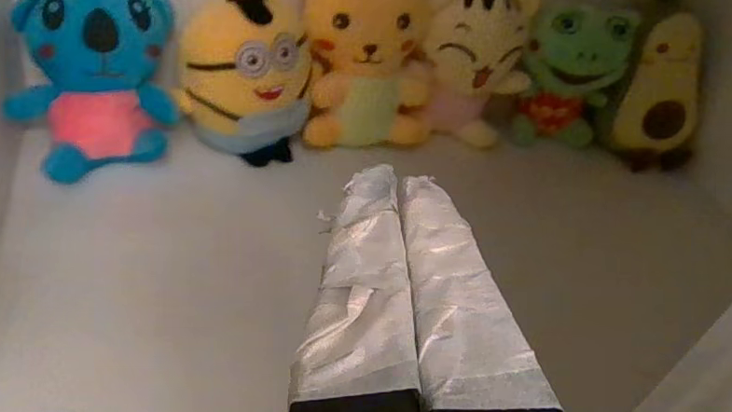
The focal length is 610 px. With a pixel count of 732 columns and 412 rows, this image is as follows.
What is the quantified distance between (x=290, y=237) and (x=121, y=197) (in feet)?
0.512

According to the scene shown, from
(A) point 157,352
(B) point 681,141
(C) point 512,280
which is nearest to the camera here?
(A) point 157,352

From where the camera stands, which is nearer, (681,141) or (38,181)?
(38,181)

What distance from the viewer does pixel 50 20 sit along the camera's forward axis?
1.539ft

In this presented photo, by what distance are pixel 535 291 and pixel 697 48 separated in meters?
0.352

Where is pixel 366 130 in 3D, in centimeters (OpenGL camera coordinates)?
(0.0, 7.9, -64.4)

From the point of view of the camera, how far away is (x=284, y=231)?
54.2 centimetres

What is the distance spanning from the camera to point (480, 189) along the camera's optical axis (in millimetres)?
652

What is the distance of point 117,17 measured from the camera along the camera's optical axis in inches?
19.11

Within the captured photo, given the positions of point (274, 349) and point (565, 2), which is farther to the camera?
point (565, 2)

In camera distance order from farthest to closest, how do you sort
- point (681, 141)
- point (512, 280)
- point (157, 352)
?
point (681, 141) > point (512, 280) > point (157, 352)

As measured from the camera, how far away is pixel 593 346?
0.511 m

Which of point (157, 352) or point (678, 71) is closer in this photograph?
point (157, 352)

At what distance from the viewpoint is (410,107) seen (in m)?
0.663

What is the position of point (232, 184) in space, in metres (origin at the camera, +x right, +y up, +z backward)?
(-0.129, 0.021, -0.578)

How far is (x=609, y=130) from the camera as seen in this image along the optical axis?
0.721 m

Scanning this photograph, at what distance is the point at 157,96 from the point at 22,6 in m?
0.125

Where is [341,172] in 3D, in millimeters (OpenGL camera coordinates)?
(-26, 34, -624)

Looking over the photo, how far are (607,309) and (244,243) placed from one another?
1.073 feet

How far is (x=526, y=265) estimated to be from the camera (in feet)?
1.881

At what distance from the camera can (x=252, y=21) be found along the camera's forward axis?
0.506 m

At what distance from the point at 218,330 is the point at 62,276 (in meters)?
0.130

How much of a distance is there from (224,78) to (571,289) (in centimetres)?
36.4
